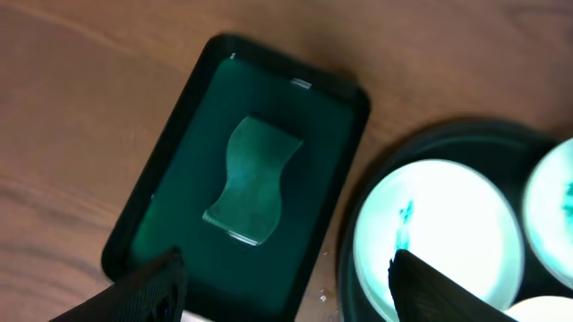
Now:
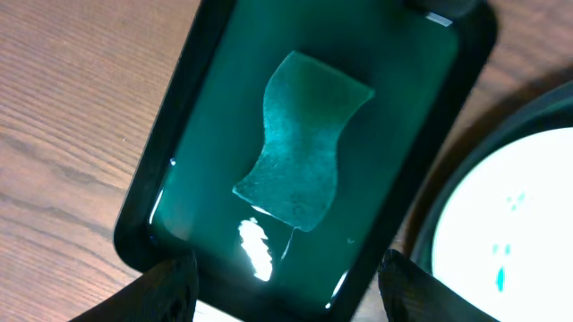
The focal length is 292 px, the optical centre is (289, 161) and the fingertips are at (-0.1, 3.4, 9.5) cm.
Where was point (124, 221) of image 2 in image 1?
[112, 245]
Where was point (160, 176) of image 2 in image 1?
[144, 209]
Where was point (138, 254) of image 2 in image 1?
[120, 273]
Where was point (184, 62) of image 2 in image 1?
[171, 122]
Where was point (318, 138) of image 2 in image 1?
[266, 174]
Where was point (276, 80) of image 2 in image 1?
[236, 135]
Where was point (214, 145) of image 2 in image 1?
[187, 184]
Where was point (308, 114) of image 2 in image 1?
[259, 157]
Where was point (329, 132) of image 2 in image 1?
[274, 170]
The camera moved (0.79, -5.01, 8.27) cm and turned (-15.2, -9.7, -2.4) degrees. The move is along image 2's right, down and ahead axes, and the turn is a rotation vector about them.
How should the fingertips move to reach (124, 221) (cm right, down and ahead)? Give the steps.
Match in image 1: (112, 245)
Lens distortion: small
Corrected for the turn = (112, 245) rotated by (15.2, 9.7, 2.4) degrees = (177, 156)
Disparity in y = 156 − 221 = -65 px
Pixels from centre = 156 − 161 = -5 px
Depth = (focal length × move down − pixels from centre × move ahead) / disparity = (292 × (-5.01) − (-5) × 8.27) / (-65) = (-1462.92 − (-41.35)) / (-65) = -1421.57 / (-65) = 21.9 cm
Right of the camera = (x − centre x) × depth / focal length = (124 − 289) × 21.9 / 292 = -12.4 cm
Down from the camera = (y − centre y) × depth / focal length = (221 − 161) × 21.9 / 292 = 4.5 cm
Offset = (right, down, depth) − fingertips = (-12.4, 4.5, 21.9) − (-0.1, 3.4, 9.5) = (-12.3, 1.1, 12.4) cm
Between the fingers? no
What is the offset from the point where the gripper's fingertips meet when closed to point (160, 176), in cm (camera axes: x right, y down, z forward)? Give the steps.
Match in image 1: (144, 209)
Lens distortion: small
Corrected for the turn = (144, 209) rotated by (15.2, 9.7, 2.4) degrees = (202, 126)
Disparity in y = 126 − 176 = -50 px
Pixels from centre = 126 − 161 = -35 px
Depth = (focal length × move down − pixels from centre × move ahead) / disparity = (292 × (-5.01) − (-35) × 8.27) / (-50) = (-1462.92 − (-289.45)) / (-50) = -1173.47 / (-50) = 23.5 cm
Right of the camera = (x − centre x) × depth / focal length = (160 − 289) × 23.5 / 292 = -10.4 cm
Down from the camera = (y − centre y) × depth / focal length = (176 − 161) × 23.5 / 292 = 1.2 cm
Offset = (right, down, depth) − fingertips = (-10.4, 1.2, 23.5) − (-0.1, 3.4, 9.5) = (-10.3, -2.2, 14.0) cm
Between the fingers? no
